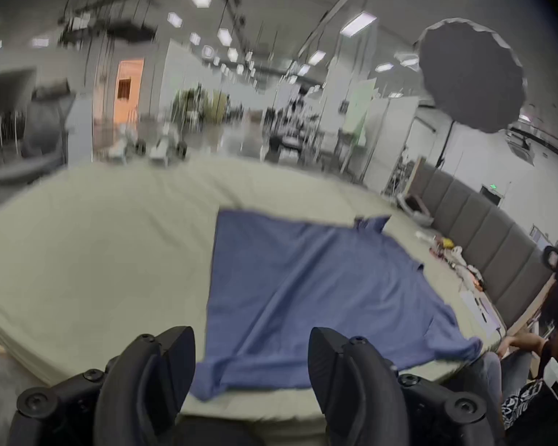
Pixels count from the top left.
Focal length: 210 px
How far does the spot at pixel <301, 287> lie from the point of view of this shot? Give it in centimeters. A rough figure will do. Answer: ~37 centimeters
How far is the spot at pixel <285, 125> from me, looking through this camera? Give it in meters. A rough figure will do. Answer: ~4.10 meters
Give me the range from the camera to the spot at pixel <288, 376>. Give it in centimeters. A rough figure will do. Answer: ~22 centimeters
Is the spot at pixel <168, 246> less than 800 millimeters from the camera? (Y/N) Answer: Y
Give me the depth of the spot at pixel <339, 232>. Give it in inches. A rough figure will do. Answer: ~24 inches
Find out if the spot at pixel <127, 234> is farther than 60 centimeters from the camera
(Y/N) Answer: N
